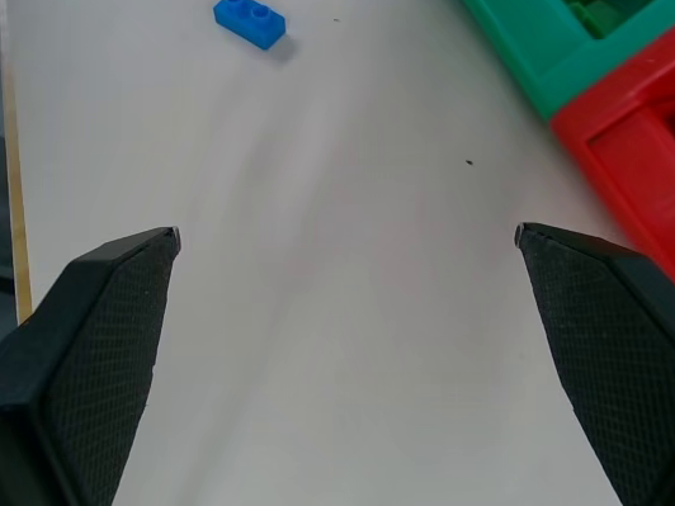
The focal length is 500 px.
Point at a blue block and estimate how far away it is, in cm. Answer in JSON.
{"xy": [251, 18], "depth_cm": 23.1}
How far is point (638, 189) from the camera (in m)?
0.168
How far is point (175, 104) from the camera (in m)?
0.223
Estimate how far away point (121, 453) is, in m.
0.073
